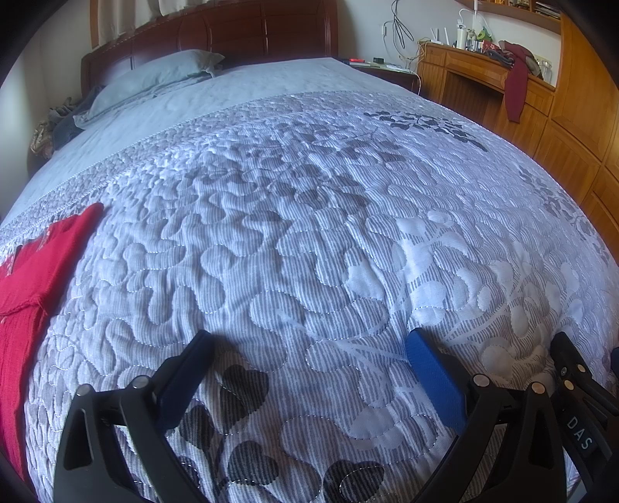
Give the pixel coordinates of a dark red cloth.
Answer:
(517, 92)

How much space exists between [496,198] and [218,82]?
0.916m

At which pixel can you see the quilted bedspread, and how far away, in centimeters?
(309,216), 14.6 centimeters

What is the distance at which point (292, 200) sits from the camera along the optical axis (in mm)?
158

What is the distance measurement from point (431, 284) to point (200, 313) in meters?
0.121

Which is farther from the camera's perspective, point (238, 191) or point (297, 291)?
point (238, 191)

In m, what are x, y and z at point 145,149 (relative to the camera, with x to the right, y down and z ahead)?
(-0.295, -0.204, 0.316)

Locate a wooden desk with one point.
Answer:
(483, 73)

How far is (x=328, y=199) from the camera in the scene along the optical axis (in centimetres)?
15.6

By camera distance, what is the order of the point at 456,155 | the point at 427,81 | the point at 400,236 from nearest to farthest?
1. the point at 400,236
2. the point at 456,155
3. the point at 427,81

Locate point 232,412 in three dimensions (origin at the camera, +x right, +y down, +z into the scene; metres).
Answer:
(-0.033, 0.064, 0.083)

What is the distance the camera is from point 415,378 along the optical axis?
0.092 metres

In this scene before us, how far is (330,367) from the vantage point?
0.096 meters

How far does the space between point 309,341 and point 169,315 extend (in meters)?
0.074

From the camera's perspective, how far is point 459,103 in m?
1.235

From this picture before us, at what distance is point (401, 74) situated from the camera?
1056 mm

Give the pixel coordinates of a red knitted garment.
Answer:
(27, 286)

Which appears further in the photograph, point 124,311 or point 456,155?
point 456,155

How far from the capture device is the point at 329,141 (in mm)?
218

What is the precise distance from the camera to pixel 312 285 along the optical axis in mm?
119

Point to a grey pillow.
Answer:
(154, 77)

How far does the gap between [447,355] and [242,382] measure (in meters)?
0.088
